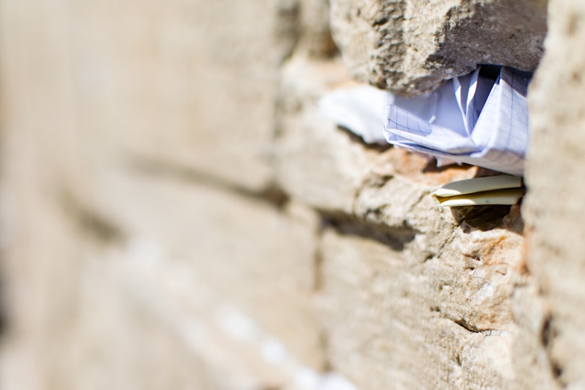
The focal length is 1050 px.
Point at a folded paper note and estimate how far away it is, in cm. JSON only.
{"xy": [466, 120], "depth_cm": 44.4}
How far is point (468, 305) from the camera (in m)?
0.447
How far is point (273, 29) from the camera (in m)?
0.559
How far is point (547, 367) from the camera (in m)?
0.393
